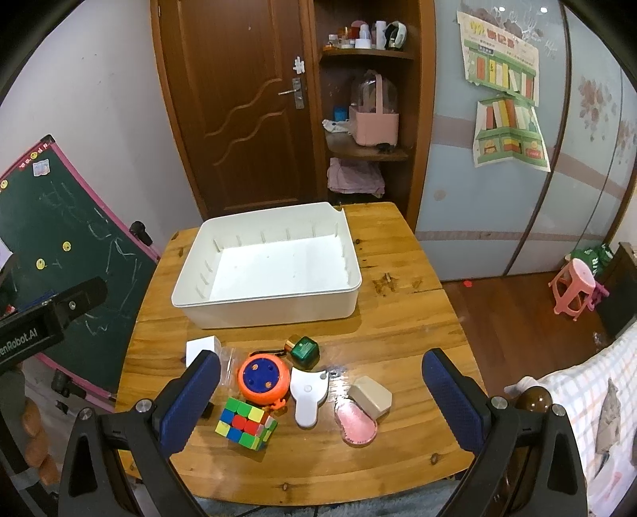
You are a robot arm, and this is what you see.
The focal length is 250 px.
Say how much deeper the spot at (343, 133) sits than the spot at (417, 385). about 28.1 in
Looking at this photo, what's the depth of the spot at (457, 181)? about 32.6 in
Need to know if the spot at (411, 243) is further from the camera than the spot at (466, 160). no
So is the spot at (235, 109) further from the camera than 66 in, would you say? no
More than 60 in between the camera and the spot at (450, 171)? no
